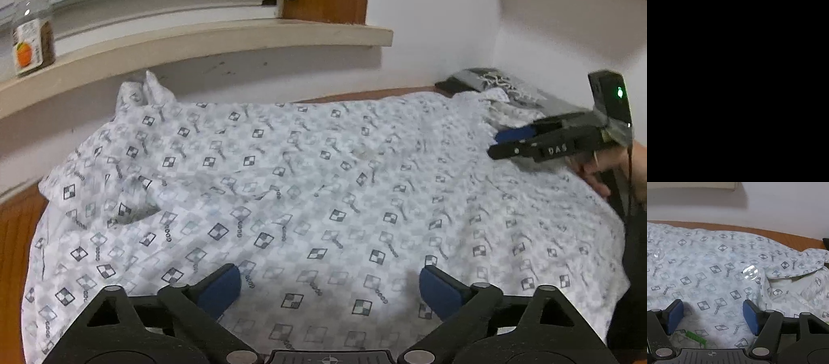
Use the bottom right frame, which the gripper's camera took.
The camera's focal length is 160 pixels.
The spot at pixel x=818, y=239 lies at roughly 13.7 inches from the camera.
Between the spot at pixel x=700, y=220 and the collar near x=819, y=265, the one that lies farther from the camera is the spot at pixel x=700, y=220.
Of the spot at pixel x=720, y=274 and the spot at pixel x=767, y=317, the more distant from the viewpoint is the spot at pixel x=720, y=274.
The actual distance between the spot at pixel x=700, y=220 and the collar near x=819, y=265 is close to 10.8 inches.
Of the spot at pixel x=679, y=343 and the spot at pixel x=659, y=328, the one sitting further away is the spot at pixel x=679, y=343.
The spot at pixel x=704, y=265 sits 6.9 inches from the camera.
